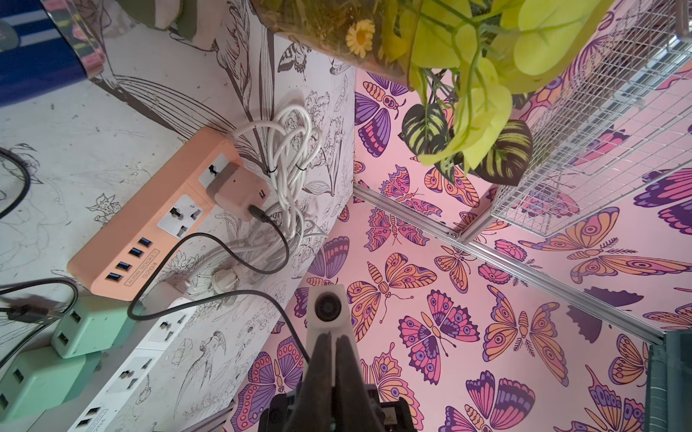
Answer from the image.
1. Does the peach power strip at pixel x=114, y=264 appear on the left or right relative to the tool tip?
Left
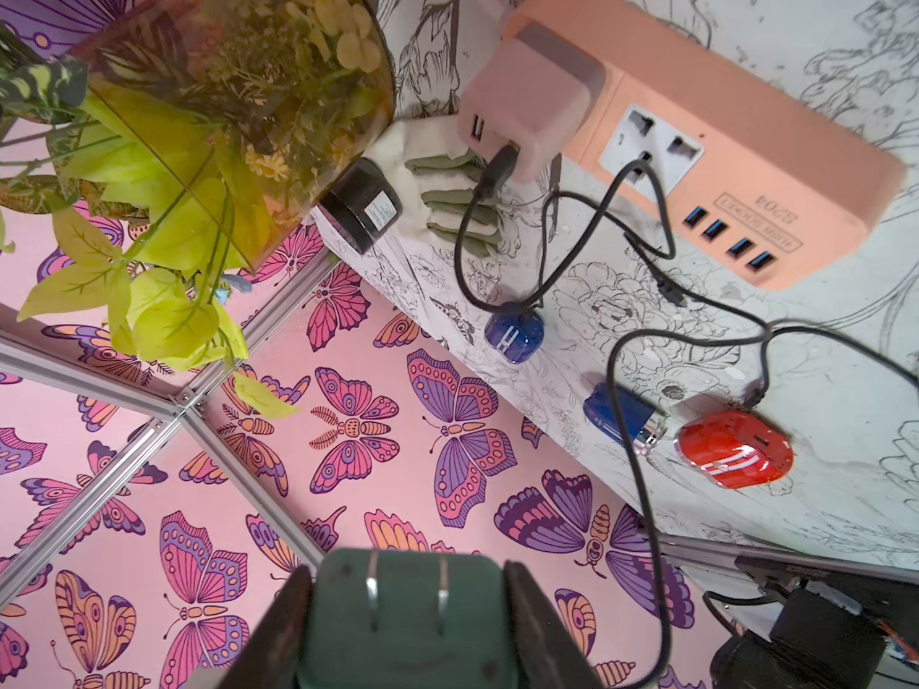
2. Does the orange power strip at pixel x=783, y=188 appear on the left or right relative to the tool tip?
Right
